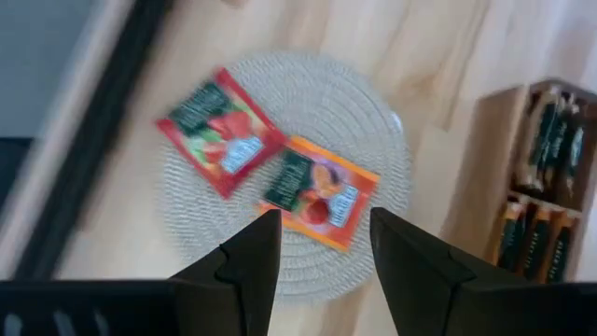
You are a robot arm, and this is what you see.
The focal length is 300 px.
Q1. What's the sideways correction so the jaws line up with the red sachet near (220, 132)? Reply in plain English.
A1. The sideways correction needed to align the end effector with the red sachet near (220, 132) is 69 mm left.

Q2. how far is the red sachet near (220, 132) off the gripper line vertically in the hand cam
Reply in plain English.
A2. The TCP, moving up or down in the tool frame to center on the red sachet near (220, 132), needs to go 7 mm up.

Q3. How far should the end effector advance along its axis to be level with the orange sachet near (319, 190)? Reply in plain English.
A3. The along-axis distance from the fingertips to the orange sachet near (319, 190) works out to 115 mm.

